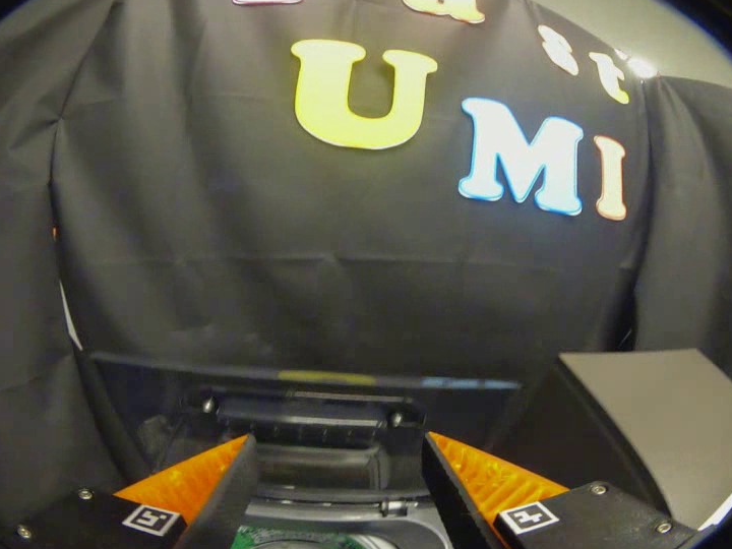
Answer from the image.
Q1. Depth check: which is nearer the camera, the spot at (570, 160) or the spot at (350, 78)?
(A) the spot at (350, 78) (B) the spot at (570, 160)
A1. (A) the spot at (350, 78)

Q2. How far does the spot at (234, 427) lie from the point of view of this shot?
(A) 39.1 centimeters (B) 25.0 centimeters
A2. (B) 25.0 centimeters

Q3. What is the true 3D distance from the spot at (350, 78) to the spot at (419, 290)?
(A) 260.6 centimeters (B) 60.3 centimeters (C) 125.3 centimeters
A3. (B) 60.3 centimeters

Q4. How far does the spot at (469, 174) lie from the point of view of this shot?
(A) 37.6 centimeters (B) 74.8 centimeters (C) 53.1 centimeters
A4. (B) 74.8 centimeters

Q5. How far from the camera would you say the spot at (486, 285) is?
(A) 39.6 centimeters (B) 174.2 centimeters (C) 83.1 centimeters
A5. (C) 83.1 centimeters

Q6. depth from camera for the spot at (294, 302)
(A) 110.0 centimeters (B) 159.3 centimeters (C) 75.9 centimeters (D) 230.8 centimeters
A6. (C) 75.9 centimeters

